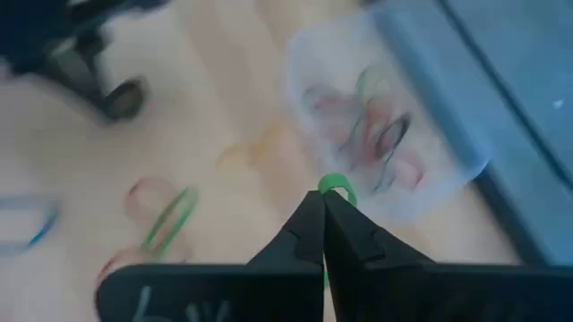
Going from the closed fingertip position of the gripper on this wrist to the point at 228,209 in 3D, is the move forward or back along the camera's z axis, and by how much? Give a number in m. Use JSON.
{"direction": "forward", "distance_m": 0.192}

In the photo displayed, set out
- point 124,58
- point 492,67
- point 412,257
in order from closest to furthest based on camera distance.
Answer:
point 412,257 < point 124,58 < point 492,67

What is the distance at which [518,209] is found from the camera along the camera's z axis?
377mm

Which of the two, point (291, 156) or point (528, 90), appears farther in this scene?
point (528, 90)

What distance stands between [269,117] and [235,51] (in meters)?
0.093

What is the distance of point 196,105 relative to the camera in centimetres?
32.2

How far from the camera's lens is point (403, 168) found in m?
0.356

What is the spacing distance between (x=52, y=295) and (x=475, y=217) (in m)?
0.457

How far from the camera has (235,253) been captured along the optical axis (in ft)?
0.958

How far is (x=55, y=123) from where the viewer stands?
28.7cm

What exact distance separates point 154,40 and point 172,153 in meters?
0.137

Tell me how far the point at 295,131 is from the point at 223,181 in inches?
3.98

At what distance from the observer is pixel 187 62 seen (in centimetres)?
33.3

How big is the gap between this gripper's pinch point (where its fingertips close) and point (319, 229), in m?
0.033

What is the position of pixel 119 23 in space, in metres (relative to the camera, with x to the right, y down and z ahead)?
(-0.188, -0.156, 0.327)

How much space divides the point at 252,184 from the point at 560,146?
17.98 inches

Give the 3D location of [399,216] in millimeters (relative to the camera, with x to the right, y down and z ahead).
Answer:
(134, 64, 339)

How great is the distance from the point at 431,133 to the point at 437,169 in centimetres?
4.8

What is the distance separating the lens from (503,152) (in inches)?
15.60

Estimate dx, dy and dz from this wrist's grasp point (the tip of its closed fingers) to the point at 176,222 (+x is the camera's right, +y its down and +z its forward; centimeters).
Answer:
(-11.8, 4.2, 17.8)

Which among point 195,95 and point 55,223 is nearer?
point 55,223

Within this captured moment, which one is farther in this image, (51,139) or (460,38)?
(460,38)

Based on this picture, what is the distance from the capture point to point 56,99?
0.293 metres

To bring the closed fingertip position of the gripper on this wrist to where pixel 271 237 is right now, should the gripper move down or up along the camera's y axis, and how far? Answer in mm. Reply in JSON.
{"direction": "down", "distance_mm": 61}

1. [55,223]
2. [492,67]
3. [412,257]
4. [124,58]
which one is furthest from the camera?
[492,67]

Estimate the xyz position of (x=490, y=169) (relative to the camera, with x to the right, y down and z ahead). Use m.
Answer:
(0.273, 0.011, 0.384)

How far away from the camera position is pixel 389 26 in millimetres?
410
